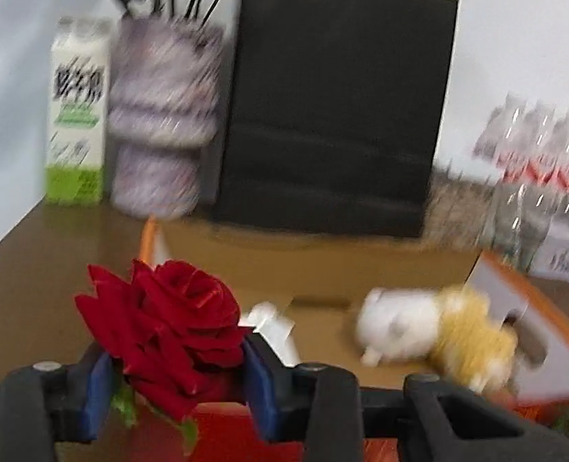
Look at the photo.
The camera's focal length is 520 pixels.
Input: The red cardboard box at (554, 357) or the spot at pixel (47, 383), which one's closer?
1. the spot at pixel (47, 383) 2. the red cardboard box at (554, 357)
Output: 1.
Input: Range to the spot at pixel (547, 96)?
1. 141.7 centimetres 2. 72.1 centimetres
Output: 2.
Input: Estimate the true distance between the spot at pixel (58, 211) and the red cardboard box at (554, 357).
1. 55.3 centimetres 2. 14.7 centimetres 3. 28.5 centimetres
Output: 1.
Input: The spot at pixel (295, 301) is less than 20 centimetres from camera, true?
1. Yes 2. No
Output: 2.
